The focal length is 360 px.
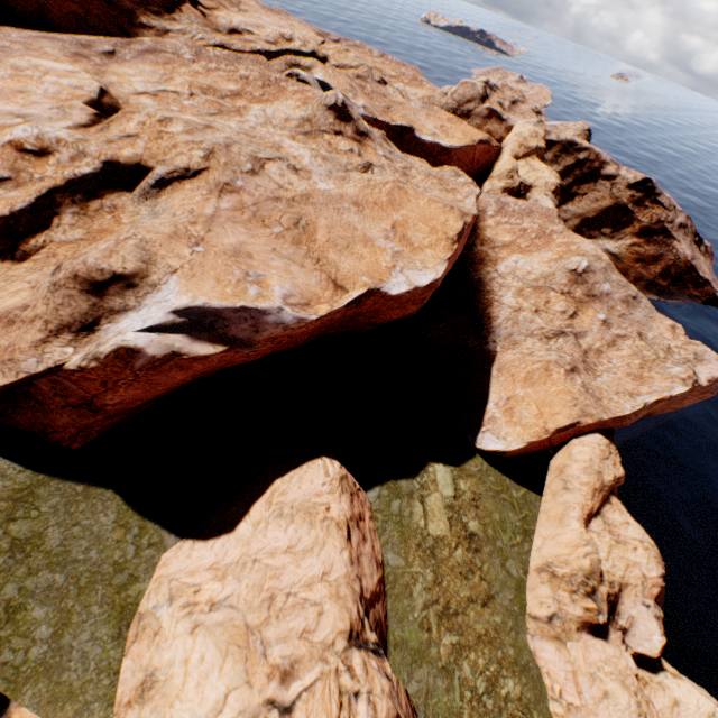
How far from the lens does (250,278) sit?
1620 cm

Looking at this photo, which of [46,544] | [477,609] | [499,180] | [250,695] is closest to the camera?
[250,695]

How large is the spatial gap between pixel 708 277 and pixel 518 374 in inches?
1864

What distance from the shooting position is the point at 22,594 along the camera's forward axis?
11.5m

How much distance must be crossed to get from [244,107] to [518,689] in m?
43.8

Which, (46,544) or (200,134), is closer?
(46,544)

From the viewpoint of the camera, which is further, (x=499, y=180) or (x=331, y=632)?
(x=499, y=180)

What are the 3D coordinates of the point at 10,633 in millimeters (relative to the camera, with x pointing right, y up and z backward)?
(-10651, -8387, -10977)

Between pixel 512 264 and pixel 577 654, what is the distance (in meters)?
30.6

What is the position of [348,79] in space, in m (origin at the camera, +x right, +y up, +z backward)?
(-1.29, 33.89, -43.47)

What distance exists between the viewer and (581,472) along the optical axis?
72.7ft

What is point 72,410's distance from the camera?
13.9m

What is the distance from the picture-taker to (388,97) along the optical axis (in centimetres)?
4922

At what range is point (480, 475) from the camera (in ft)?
78.7

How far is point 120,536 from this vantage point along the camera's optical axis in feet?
44.2

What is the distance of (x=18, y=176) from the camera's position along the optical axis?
688 inches

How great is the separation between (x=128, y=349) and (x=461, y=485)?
19613mm

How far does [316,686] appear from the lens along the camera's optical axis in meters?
11.2

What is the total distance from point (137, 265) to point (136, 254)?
1.85 ft

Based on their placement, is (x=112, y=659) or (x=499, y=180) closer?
(x=112, y=659)

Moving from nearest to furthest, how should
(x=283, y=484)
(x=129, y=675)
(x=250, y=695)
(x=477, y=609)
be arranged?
1. (x=250, y=695)
2. (x=129, y=675)
3. (x=283, y=484)
4. (x=477, y=609)

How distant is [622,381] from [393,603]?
23233mm

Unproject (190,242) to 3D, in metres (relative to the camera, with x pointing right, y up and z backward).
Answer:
(-7.42, 5.10, -15.78)
